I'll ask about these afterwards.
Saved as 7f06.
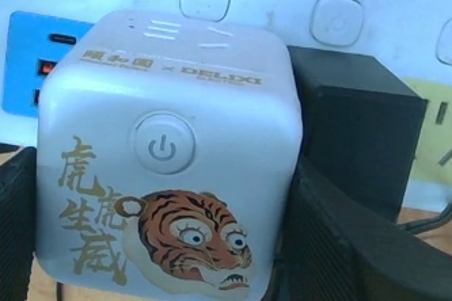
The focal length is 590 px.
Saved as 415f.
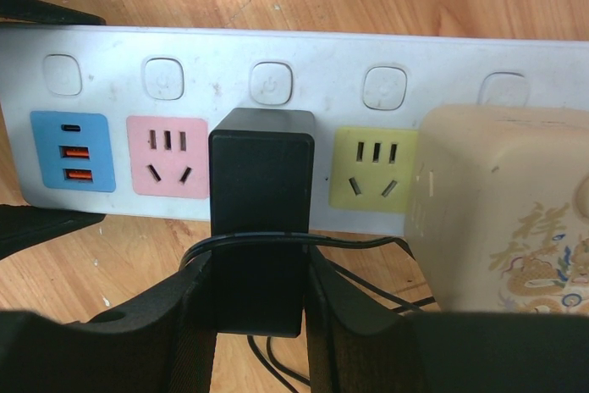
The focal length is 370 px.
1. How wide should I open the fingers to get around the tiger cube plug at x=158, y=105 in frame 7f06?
About 5.5 centimetres.
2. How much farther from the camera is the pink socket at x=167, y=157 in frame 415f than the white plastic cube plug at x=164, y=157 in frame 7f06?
2.5 centimetres.
